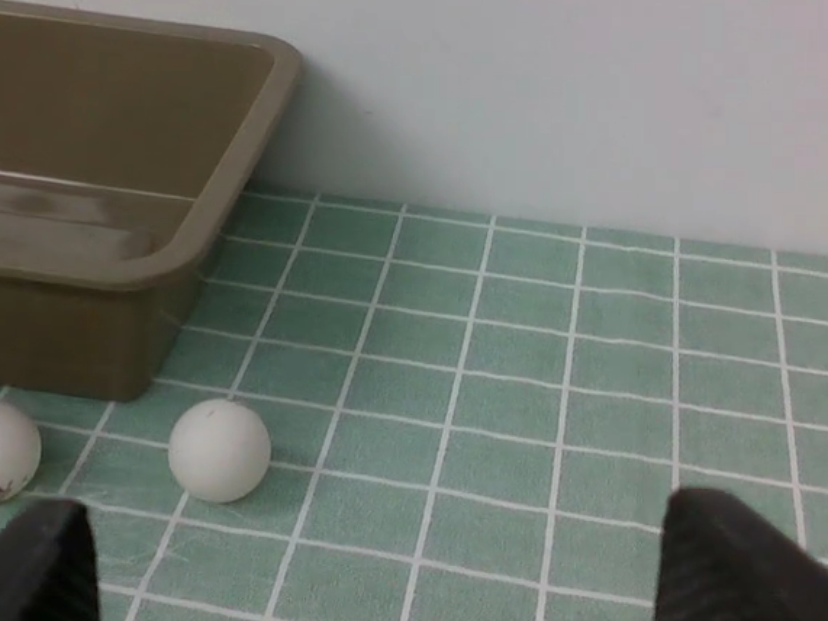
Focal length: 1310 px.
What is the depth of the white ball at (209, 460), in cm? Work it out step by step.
Actual size ≈ 4.0 cm
Opposite edges: (183, 487), (256, 414)
Apparent size = √((256 - 183)² + (487 - 414)²) = 103 px
Distance = focal length · actual size / apparent size = 1310 · 4.0 / 103 = 50.9 cm
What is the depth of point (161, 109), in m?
0.687
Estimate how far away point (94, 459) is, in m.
0.545
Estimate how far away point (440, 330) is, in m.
0.624
